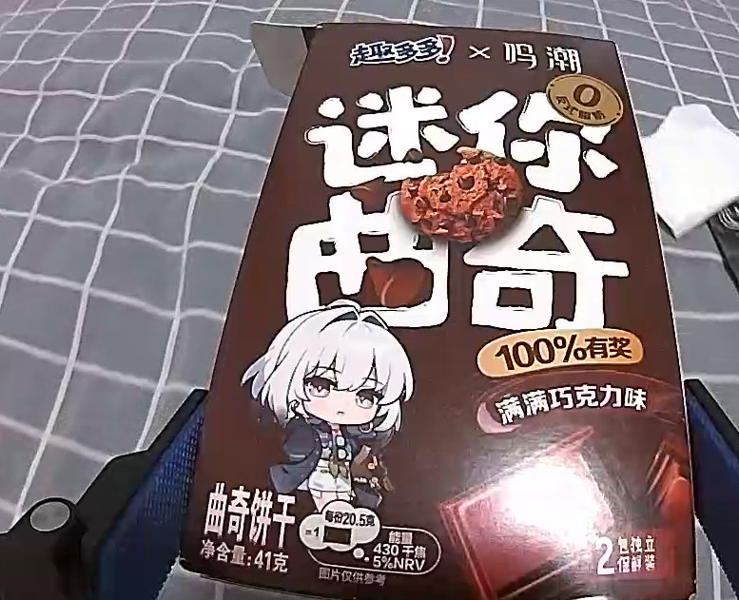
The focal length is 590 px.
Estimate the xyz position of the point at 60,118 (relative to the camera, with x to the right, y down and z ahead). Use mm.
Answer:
(-202, -109, 326)

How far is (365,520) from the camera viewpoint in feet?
0.304

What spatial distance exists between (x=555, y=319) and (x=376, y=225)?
41 mm

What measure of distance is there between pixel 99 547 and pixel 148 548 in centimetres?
1.2

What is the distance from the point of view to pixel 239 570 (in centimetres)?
9.0

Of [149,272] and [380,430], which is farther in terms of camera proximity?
[149,272]

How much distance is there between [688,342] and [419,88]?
0.647ft

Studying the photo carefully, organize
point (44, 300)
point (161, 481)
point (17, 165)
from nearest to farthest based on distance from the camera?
point (161, 481)
point (44, 300)
point (17, 165)

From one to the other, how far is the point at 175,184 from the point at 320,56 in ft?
0.559

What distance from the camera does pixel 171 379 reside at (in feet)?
0.788

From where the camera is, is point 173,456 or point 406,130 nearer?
point 173,456

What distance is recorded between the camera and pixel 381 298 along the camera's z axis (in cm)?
11.3

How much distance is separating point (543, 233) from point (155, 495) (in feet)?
0.293

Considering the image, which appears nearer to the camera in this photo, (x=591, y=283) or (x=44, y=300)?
(x=591, y=283)

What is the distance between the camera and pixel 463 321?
108 millimetres

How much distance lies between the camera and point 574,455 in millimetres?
94

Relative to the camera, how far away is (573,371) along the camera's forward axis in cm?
10.1

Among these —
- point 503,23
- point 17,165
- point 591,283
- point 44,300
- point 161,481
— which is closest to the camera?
point 161,481

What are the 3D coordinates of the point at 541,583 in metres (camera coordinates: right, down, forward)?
(0.026, 0.046, 0.084)

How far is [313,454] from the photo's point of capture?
9.9 cm

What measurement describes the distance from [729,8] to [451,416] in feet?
1.914

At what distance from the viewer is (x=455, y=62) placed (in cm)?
14.6

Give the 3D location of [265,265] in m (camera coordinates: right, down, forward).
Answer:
(-0.021, -0.007, 0.119)
